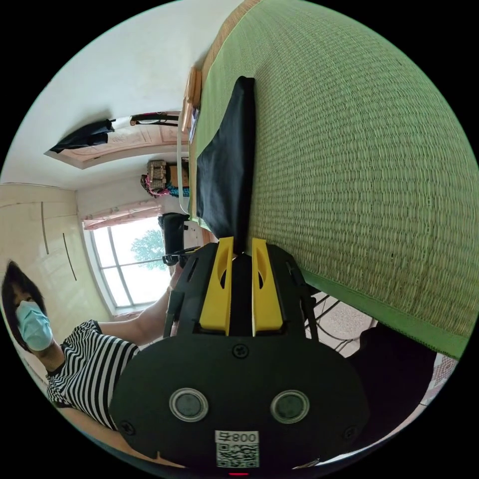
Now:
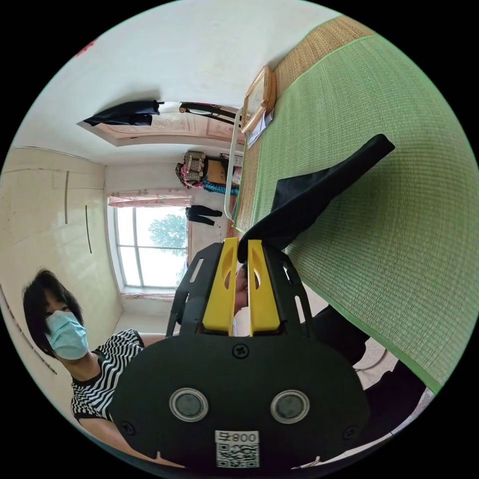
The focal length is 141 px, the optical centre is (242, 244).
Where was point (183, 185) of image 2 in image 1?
[150, 195]
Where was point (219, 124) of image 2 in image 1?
[171, 130]
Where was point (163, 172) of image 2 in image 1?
[130, 186]
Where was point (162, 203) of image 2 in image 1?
[134, 217]
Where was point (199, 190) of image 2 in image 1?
[166, 197]
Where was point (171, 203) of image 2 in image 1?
[143, 215]
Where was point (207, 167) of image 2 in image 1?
[170, 173]
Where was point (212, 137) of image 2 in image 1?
[168, 143]
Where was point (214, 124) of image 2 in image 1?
[167, 130]
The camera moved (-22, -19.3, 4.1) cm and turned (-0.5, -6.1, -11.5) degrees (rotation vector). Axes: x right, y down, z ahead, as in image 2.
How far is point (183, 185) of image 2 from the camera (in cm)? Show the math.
Same point in image 1: (150, 195)
Lens distortion: too large to triangulate
Depth ≈ 332.5 cm
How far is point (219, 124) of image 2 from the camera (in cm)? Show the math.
Same point in image 1: (171, 130)
Lens distortion: too large to triangulate
Depth ≈ 167.4 cm
